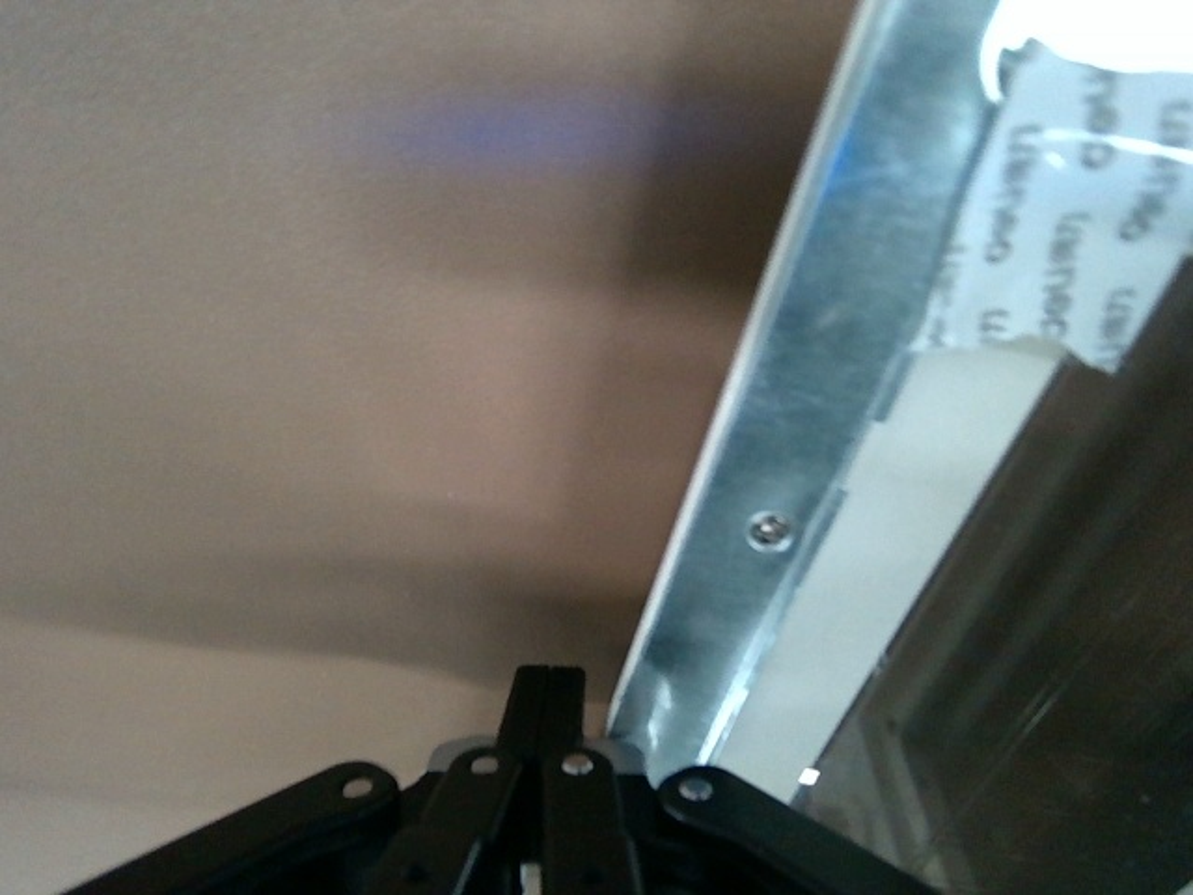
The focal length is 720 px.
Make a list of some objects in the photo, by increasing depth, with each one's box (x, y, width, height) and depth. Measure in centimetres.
- printed white tape: [915, 45, 278, 326], 8.1 cm
- metal frame: [610, 0, 387, 779], 8.8 cm

